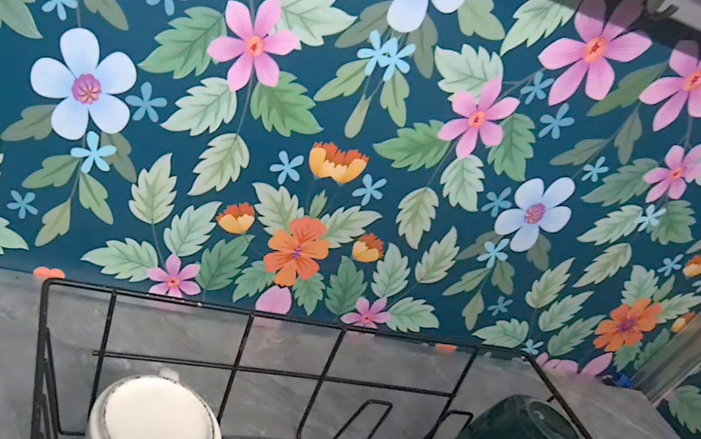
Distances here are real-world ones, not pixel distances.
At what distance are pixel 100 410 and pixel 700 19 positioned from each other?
0.579 metres

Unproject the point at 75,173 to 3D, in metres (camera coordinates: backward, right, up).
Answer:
(-0.499, -0.259, 0.042)

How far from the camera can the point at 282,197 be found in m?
0.591

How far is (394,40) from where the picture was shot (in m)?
0.554

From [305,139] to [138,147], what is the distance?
161 millimetres

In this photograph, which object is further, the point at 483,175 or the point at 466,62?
the point at 483,175

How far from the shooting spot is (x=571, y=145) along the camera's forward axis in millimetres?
680

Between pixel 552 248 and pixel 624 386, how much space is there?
31.2 centimetres

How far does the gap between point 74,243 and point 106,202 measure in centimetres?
5.5

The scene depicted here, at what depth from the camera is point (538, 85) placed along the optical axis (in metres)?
0.628

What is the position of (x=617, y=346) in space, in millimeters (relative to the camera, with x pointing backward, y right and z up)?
(-889, 357, -173)

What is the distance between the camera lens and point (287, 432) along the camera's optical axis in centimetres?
50.2

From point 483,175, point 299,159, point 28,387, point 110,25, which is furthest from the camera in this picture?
point 483,175

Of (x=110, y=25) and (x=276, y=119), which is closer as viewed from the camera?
(x=110, y=25)

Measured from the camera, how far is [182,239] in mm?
573

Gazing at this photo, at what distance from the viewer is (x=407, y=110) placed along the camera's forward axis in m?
0.596

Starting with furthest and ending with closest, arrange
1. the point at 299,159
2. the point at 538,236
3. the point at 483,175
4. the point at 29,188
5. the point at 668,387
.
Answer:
the point at 668,387 → the point at 538,236 → the point at 483,175 → the point at 299,159 → the point at 29,188

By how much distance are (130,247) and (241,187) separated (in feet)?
0.422

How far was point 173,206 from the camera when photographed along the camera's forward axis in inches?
21.73

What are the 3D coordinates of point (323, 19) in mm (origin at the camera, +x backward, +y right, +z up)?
(-522, -30, 158)

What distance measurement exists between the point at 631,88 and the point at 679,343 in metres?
0.421

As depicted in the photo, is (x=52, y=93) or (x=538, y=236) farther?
(x=538, y=236)

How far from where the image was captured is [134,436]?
30.0 cm
